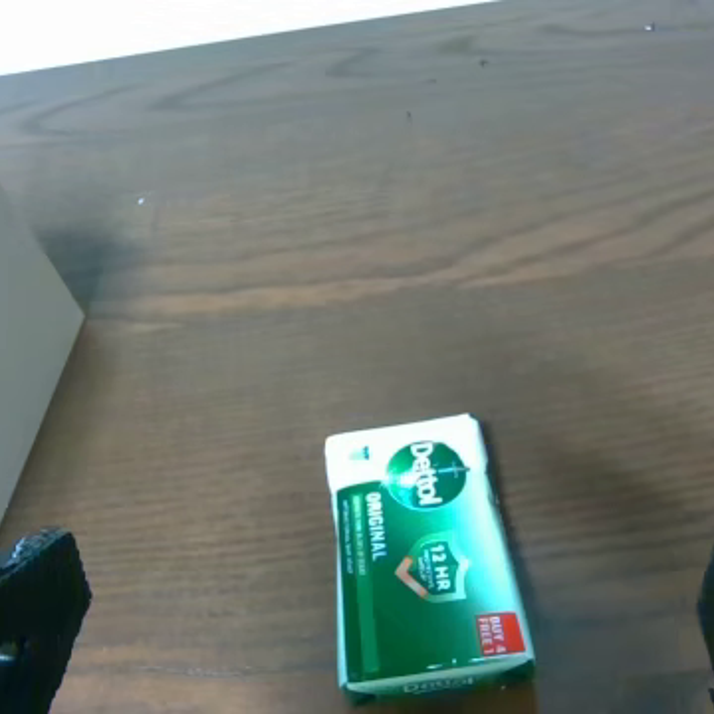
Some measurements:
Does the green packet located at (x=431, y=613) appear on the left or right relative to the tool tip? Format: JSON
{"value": "right"}

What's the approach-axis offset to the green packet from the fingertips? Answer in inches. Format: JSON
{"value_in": 2.6}

